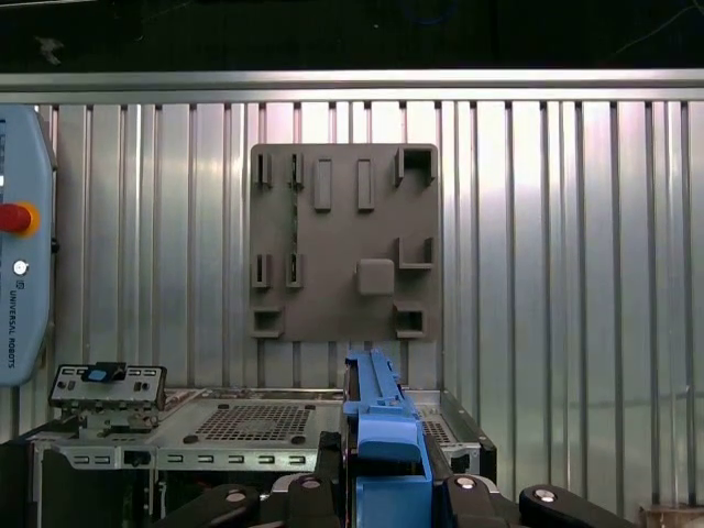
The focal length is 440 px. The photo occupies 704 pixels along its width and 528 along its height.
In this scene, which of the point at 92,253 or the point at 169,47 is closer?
the point at 92,253

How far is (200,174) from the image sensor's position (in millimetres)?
487

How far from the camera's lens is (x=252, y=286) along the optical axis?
459mm

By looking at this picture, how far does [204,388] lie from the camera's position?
0.470 m

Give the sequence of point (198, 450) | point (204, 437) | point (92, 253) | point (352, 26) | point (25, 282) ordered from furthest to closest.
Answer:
point (352, 26)
point (92, 253)
point (25, 282)
point (204, 437)
point (198, 450)

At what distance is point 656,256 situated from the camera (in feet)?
1.588

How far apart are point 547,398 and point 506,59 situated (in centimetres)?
113.5

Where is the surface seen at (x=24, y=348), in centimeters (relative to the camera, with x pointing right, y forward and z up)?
(-33.7, 44.2, -8.1)

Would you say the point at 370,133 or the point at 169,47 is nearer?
the point at 370,133

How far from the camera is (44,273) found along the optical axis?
17.50 inches

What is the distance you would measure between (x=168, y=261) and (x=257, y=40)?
1.056m

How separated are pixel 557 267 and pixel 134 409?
0.445 metres

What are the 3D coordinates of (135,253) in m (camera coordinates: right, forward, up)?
(-0.243, 0.486, 0.018)

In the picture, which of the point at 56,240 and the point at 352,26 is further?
the point at 352,26

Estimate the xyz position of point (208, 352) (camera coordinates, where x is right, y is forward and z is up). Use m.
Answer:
(-0.160, 0.483, -0.092)

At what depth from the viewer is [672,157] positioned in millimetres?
486

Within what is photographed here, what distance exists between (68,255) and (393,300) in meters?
0.368

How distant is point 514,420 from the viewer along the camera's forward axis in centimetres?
48.2

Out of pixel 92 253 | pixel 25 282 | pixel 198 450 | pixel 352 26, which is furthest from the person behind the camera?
pixel 352 26

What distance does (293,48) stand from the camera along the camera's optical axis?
1.290 m

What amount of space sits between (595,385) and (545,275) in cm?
13.5

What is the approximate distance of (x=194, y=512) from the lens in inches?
3.74

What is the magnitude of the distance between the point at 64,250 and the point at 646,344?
2.176 ft
